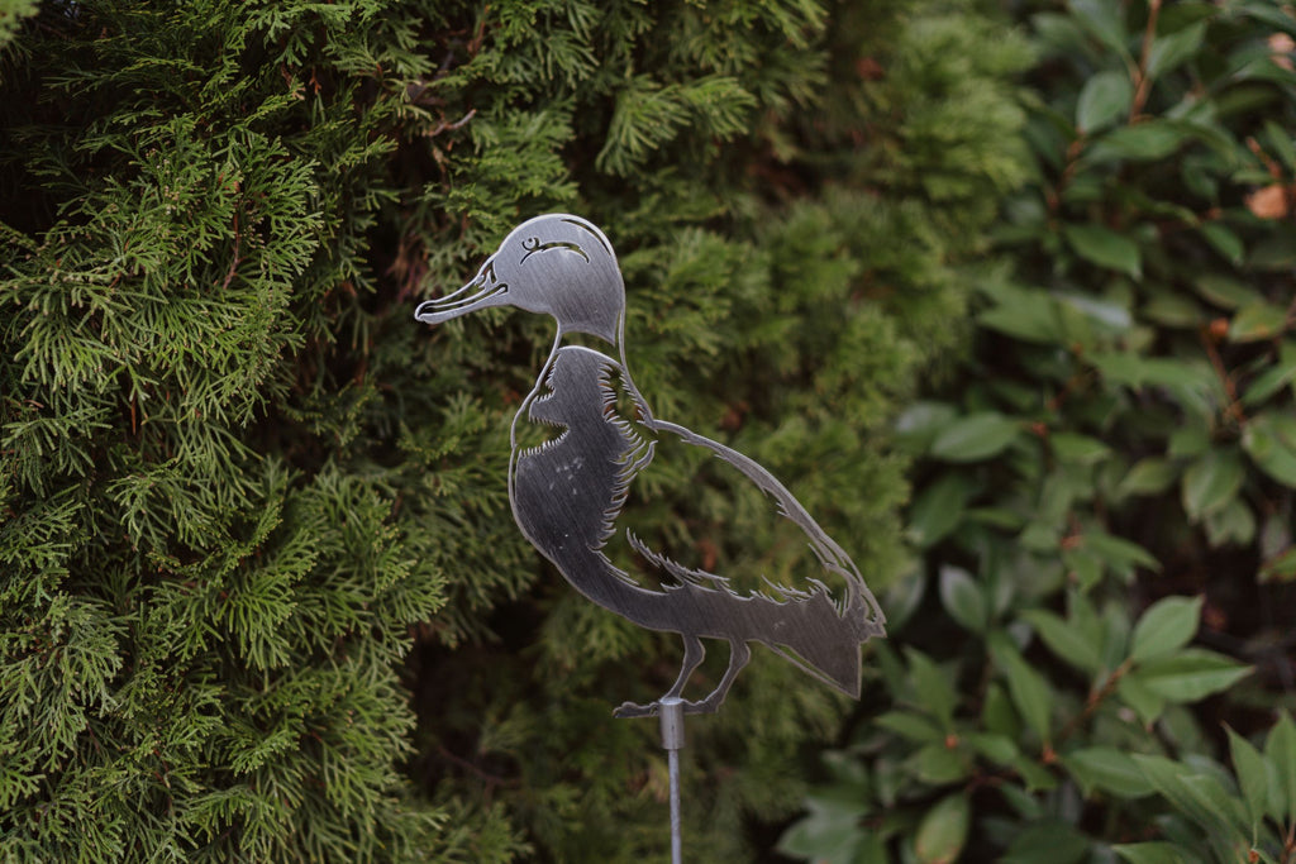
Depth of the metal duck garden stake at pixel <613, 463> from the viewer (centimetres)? 64.4
